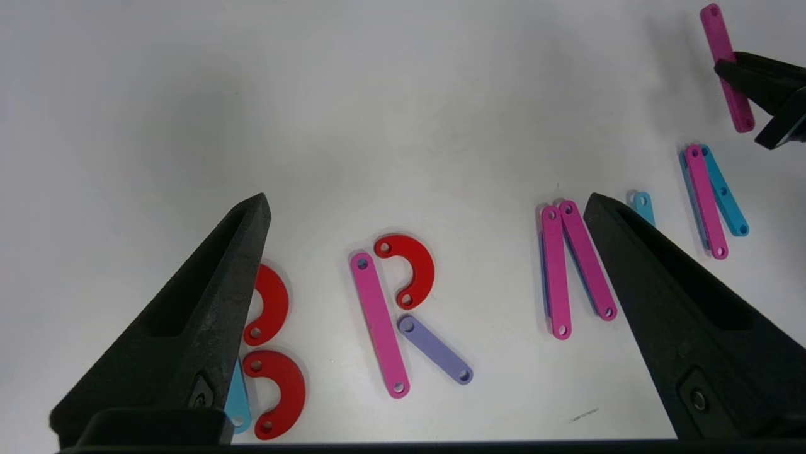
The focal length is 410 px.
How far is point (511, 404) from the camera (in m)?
0.390
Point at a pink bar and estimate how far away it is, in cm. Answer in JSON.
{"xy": [362, 267], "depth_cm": 35.9}
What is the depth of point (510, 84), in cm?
40.8
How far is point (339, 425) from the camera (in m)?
0.351
